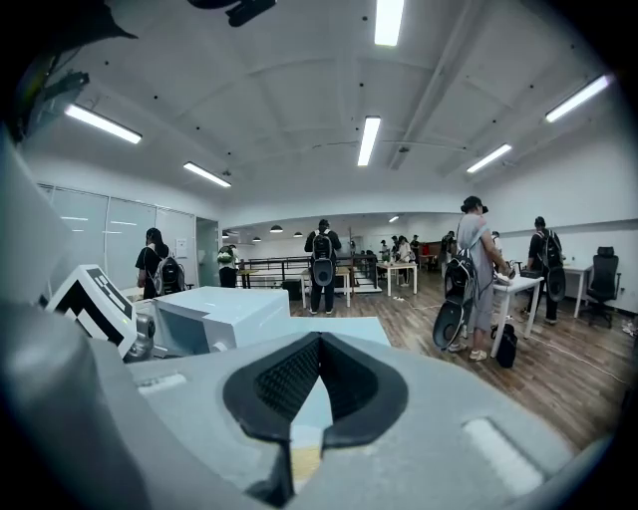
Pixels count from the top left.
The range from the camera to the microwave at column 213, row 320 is 0.269 m.
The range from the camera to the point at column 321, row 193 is 3.960 m.
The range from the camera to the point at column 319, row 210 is 4.005 m.
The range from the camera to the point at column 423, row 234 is 5.016 m.
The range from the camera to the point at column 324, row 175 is 3.902 m.
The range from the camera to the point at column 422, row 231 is 5.008 m.
